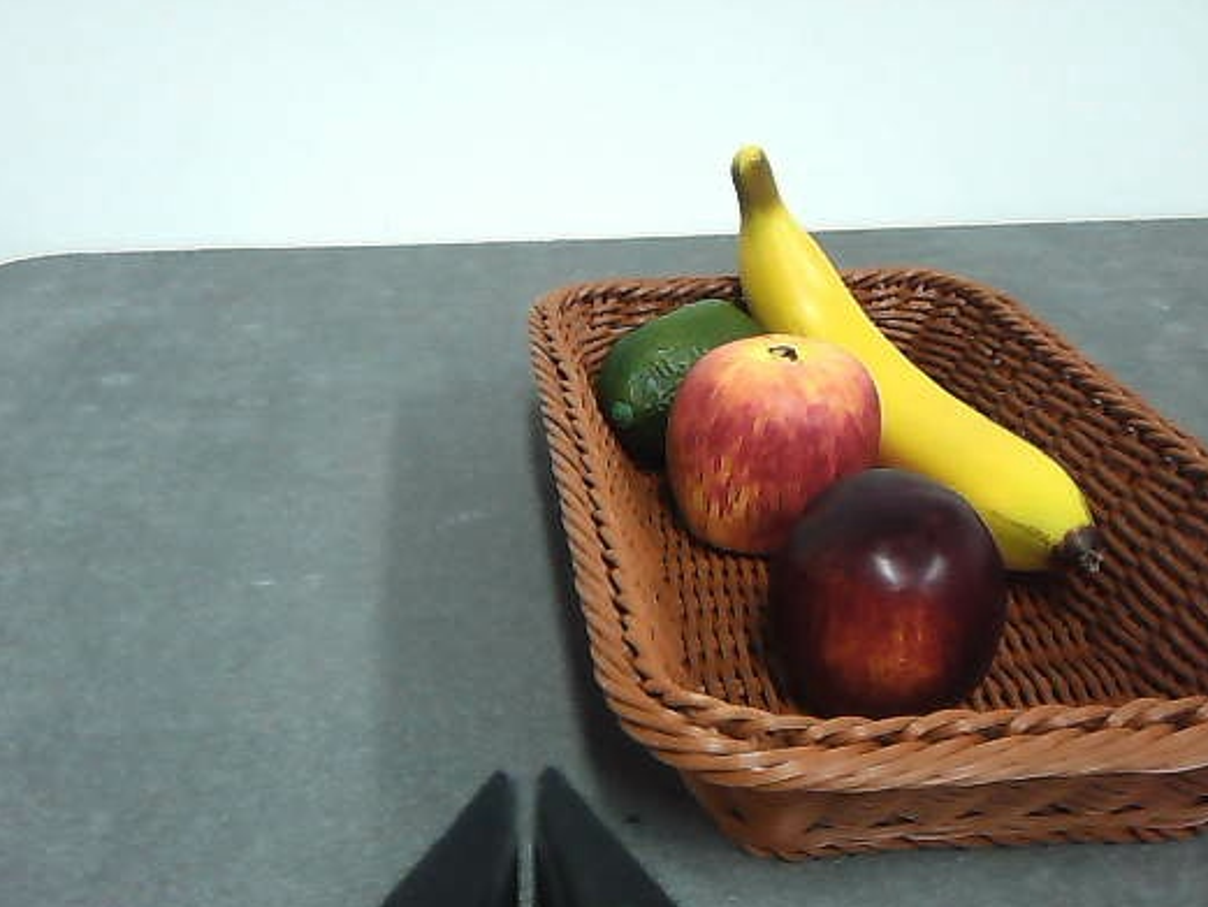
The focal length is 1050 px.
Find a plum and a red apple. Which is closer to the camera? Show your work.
Plum: pixel (886, 590), depth ≈ 26.5 cm
Red apple: pixel (770, 439), depth ≈ 32.5 cm
Depths: 26.5 < 32.5
Answer: plum
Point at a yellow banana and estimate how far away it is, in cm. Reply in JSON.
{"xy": [905, 386], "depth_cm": 38.0}
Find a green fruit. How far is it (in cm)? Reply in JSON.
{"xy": [671, 365], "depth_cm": 39.0}
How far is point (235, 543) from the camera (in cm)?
38.6
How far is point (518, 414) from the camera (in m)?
0.482
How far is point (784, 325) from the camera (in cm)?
40.9
